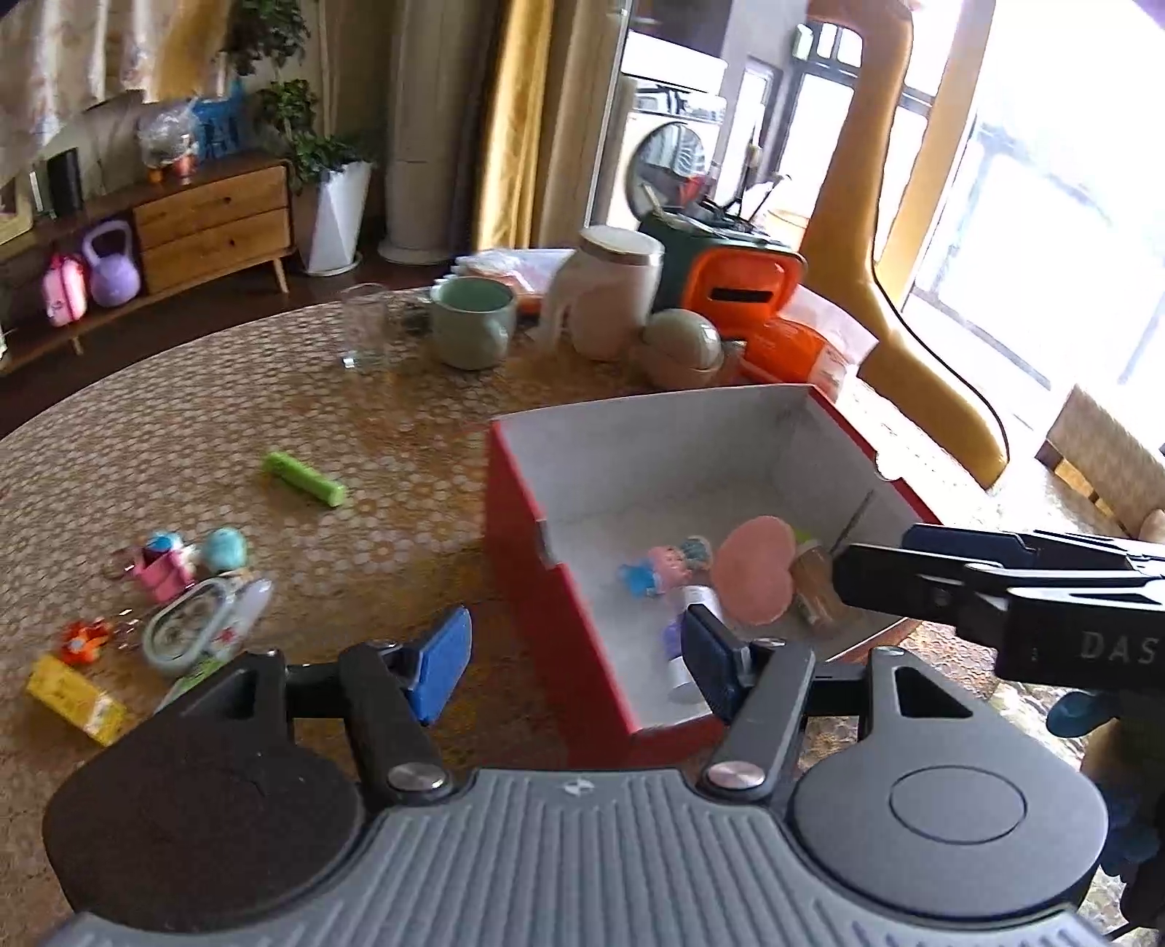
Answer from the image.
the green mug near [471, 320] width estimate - 8.6 cm
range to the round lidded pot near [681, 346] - 52.5 cm
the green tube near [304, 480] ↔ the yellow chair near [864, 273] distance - 105.9 cm
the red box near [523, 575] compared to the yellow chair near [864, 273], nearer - The red box
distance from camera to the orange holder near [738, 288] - 60.3 cm
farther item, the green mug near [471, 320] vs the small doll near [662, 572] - The green mug
